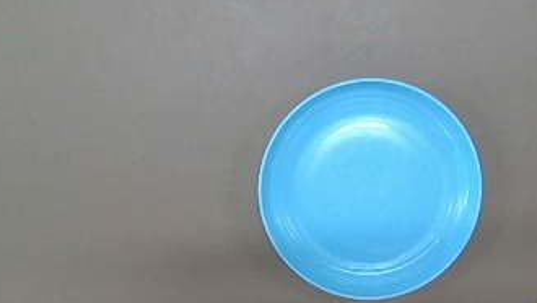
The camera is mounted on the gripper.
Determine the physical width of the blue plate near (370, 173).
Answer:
19.5 centimeters
